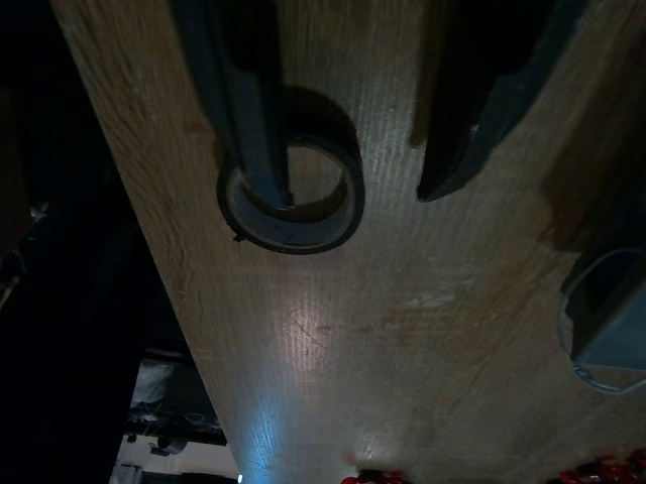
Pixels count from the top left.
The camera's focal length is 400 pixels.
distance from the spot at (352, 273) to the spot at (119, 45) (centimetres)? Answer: 11.3 centimetres.
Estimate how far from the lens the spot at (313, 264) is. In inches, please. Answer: 6.5 inches.
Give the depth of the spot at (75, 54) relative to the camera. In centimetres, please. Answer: 10.7 centimetres.
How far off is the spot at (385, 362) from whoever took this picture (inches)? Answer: 9.0 inches.
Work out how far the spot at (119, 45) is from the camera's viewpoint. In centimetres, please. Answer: 10.4 centimetres.
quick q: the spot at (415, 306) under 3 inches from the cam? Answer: Nope.
